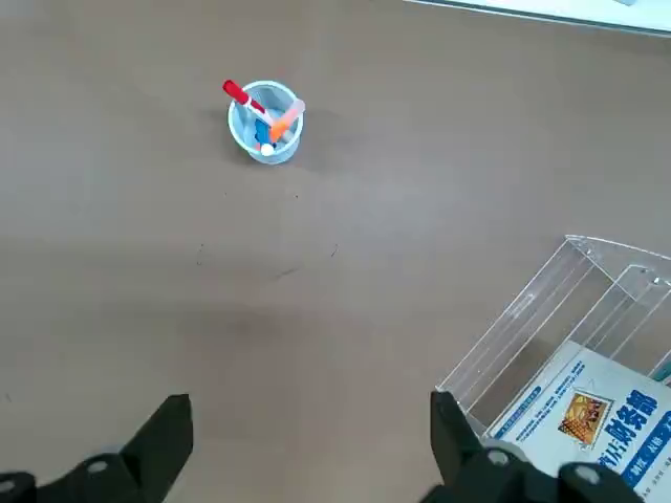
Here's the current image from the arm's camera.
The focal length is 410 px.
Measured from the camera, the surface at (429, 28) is sixty centimetres away.
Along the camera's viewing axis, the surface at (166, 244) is fifty-nine centimetres out.
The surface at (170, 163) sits fifty-nine centimetres from the camera.
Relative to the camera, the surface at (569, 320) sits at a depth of sixty-three centimetres.
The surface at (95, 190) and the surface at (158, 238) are eleven centimetres apart.
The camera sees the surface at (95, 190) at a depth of fifty-eight centimetres.
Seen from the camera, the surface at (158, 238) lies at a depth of fifty-nine centimetres.
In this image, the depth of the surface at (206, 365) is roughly sixty-one centimetres.
